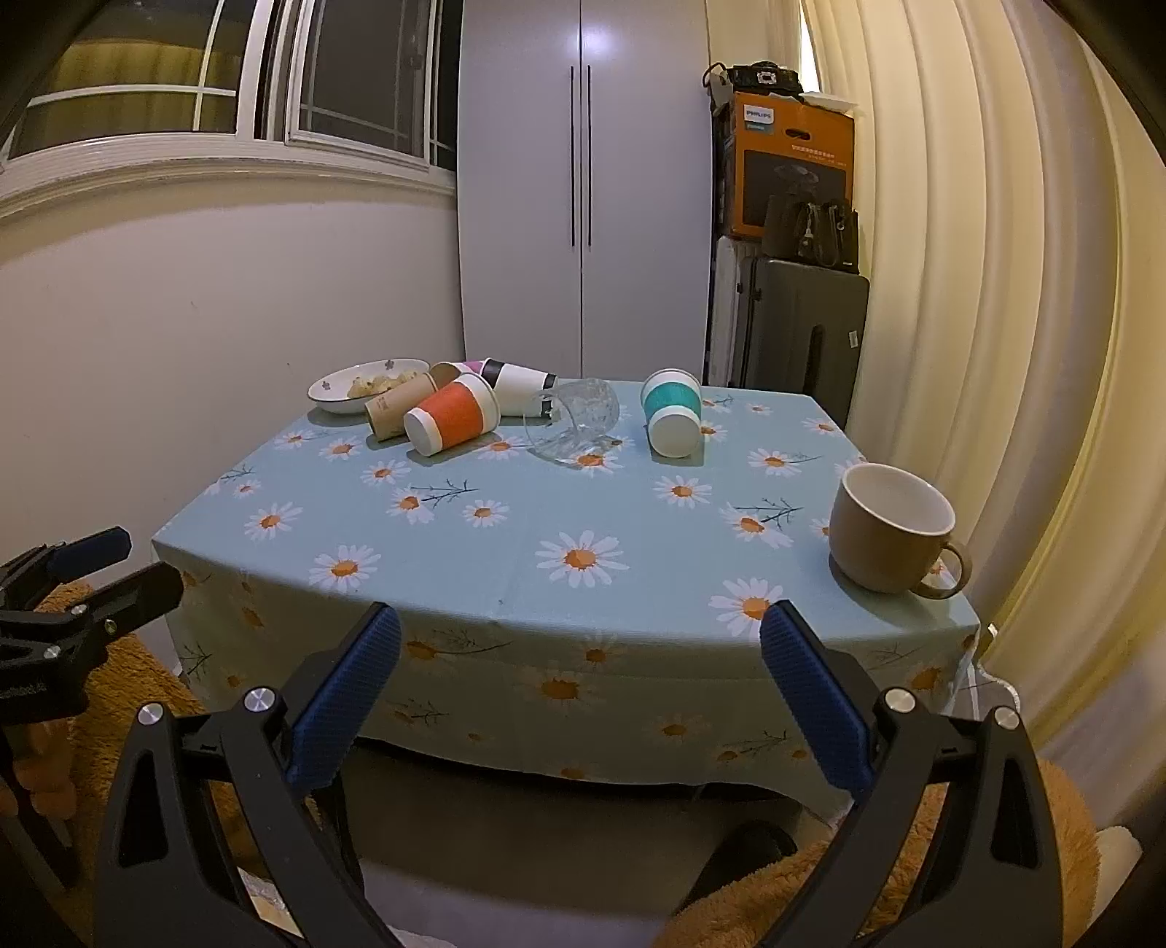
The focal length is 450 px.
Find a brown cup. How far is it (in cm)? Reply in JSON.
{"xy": [893, 541], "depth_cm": 24.3}
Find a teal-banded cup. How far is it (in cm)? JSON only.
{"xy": [670, 396], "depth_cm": 46.5}
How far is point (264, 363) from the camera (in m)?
0.764
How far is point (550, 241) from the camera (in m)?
1.567
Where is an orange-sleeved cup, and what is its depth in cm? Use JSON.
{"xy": [463, 409], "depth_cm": 47.1}
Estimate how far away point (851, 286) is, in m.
1.037
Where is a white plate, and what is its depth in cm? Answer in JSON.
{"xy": [329, 386], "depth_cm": 65.6}
